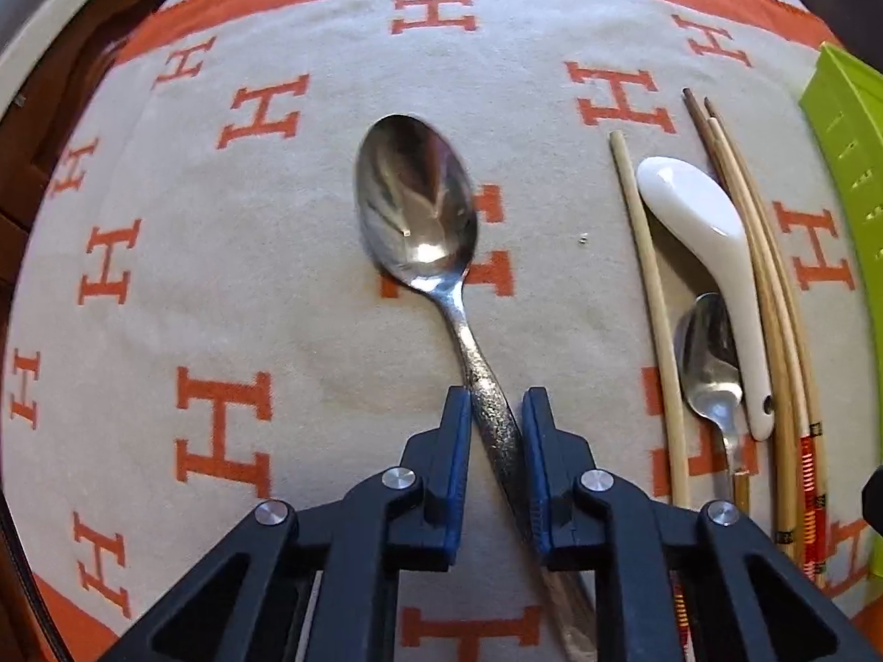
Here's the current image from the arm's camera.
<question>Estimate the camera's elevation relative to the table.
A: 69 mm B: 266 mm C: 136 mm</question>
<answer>C</answer>
